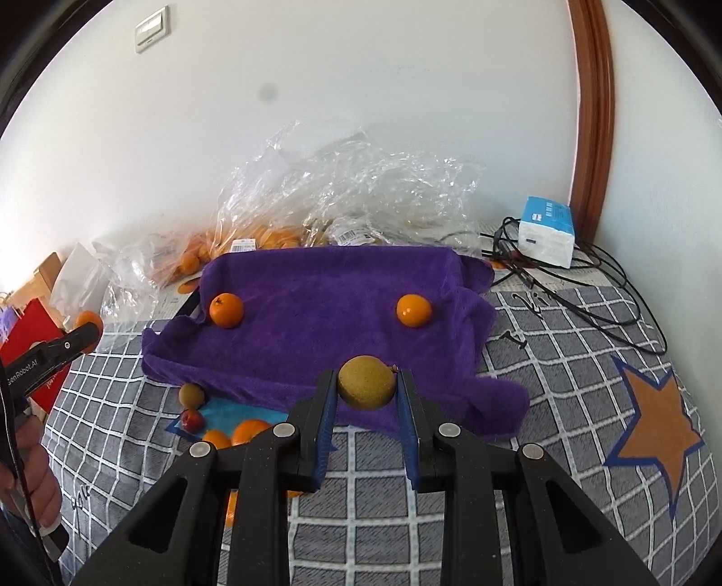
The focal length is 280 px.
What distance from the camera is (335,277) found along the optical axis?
1.160ft

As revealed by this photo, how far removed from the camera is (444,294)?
0.947 ft

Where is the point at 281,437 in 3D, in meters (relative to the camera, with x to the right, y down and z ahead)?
(-0.024, 0.037, 0.071)

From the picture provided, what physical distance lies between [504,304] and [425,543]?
249 millimetres

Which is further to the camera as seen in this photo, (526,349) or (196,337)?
(196,337)

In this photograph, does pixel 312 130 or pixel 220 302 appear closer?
pixel 220 302

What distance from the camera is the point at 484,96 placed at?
33.0 centimetres

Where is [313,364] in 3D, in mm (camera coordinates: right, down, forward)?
(-50, 54, 255)

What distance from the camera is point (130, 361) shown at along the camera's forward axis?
0.896ft

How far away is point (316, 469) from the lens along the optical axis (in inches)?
2.54

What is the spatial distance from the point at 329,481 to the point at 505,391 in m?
0.145

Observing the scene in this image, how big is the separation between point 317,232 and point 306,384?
0.229 meters

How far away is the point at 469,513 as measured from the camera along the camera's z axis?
0.146 ft

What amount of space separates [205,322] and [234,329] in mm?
48

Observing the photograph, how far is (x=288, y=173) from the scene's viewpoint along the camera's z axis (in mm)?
392

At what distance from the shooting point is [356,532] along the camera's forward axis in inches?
5.70

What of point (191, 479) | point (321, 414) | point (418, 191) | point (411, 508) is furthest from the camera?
point (418, 191)

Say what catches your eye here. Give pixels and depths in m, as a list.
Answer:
- blue sheet (225, 414): 0.222 m
- tissue box (546, 230): 0.320 m
- greenish fruit (191, 395): 0.218 m
- yellow-brown round fruit (367, 382): 0.109 m
- red fruit (193, 419): 0.203 m
